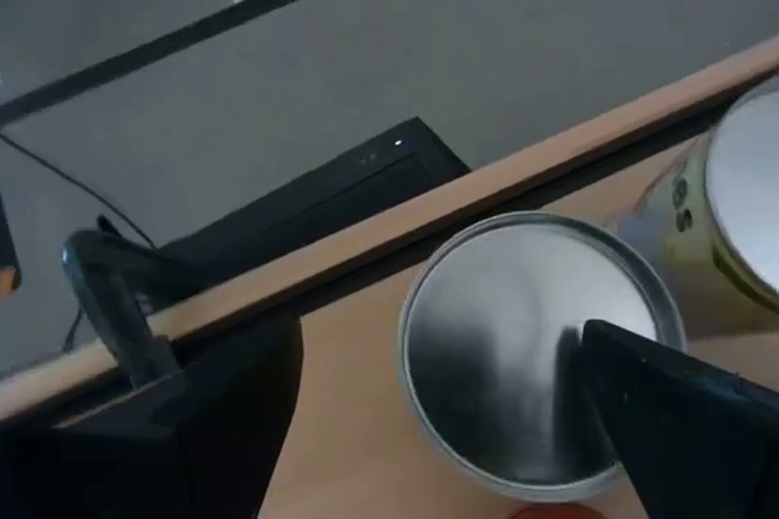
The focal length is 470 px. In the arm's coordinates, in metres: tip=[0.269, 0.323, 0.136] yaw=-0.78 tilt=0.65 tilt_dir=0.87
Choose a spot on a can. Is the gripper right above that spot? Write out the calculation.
Can: at (745, 222)
Going straight down, the gripper lands at: (453, 346)
Gap right in the picture ≈ 0.073 m
Gap up in the picture ≈ 0.029 m
Picture right, in the arm's axes = (cos(yaw), sin(yaw)) = (cos(-0.78), sin(-0.78)) = (0.711, -0.703)
Picture up, in the arm's axes = (-sin(yaw), cos(yaw)) = (0.703, 0.711)
Move = gap right * picture right + gap up * picture up = 0.073 * (0.711, -0.703) + 0.029 * (0.703, 0.711) = (0.072, -0.031) m
Target = tip + move = (0.269, 0.323) + (0.072, -0.031) = (0.341, 0.292) m
Distance to move = sqrt(0.072^2 + (-0.031)^2) = 0.078 m
Lined up (within 0.02 m)? 0.078 >= 0.02, so no
